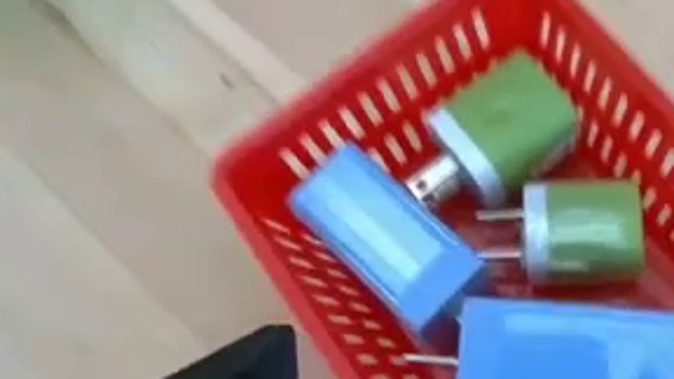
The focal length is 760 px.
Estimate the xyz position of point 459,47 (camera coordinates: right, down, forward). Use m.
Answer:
(0.039, -0.044, 0.236)

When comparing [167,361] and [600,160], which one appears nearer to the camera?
[600,160]

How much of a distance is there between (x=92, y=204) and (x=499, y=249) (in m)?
0.154

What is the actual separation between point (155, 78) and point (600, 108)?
174 mm

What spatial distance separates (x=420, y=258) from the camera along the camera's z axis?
0.685ft

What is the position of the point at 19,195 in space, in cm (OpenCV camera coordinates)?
(-11.7, 0.3, 31.1)

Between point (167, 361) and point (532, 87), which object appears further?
point (167, 361)

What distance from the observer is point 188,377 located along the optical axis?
0.295 feet

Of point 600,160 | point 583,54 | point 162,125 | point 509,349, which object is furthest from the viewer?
point 162,125

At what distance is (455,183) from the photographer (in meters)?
0.244

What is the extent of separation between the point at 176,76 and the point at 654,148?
0.184m

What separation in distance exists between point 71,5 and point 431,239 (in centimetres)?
20.2

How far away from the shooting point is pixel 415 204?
0.710ft

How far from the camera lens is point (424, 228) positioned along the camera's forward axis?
0.211m

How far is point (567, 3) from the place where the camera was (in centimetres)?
21.0

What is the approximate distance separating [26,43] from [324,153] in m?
0.161

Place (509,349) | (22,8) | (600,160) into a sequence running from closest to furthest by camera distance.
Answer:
(509,349), (600,160), (22,8)

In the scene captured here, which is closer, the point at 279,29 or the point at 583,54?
the point at 583,54

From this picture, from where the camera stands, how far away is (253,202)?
0.750ft

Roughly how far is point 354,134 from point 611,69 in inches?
3.16

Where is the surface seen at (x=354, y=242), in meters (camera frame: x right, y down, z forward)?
(0.006, 0.015, 0.216)

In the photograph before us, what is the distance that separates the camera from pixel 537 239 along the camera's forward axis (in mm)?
213

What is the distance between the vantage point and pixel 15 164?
1.040 feet
